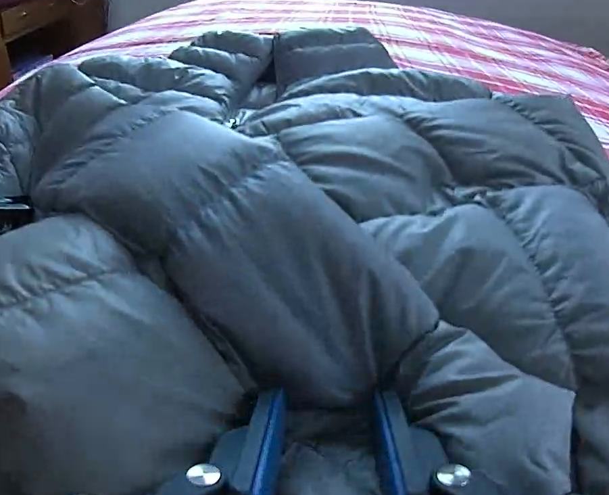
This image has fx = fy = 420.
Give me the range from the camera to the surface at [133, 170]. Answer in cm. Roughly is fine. I'd estimate 14 centimetres.
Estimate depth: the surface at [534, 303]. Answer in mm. 115 millimetres.
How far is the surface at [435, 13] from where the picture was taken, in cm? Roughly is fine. Looks like 93 centimetres.
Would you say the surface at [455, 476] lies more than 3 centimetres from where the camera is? yes
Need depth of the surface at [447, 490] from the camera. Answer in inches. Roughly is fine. Maybe 3 inches.
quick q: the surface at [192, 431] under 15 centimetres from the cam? yes
